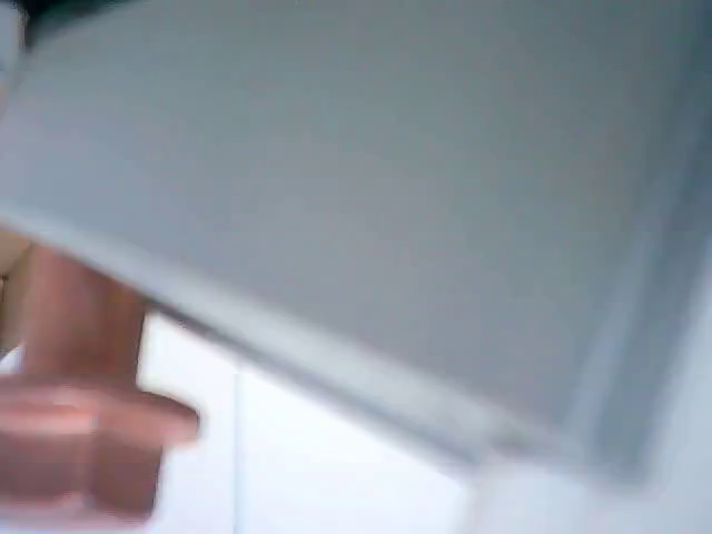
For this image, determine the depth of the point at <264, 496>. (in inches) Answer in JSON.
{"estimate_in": 11.3}
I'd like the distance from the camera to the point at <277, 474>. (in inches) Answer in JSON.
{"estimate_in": 11.7}
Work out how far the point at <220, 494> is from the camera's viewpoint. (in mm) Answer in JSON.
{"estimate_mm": 294}
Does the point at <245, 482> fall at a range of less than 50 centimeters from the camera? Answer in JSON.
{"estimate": true}
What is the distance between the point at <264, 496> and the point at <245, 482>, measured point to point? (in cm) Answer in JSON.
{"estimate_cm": 1.7}
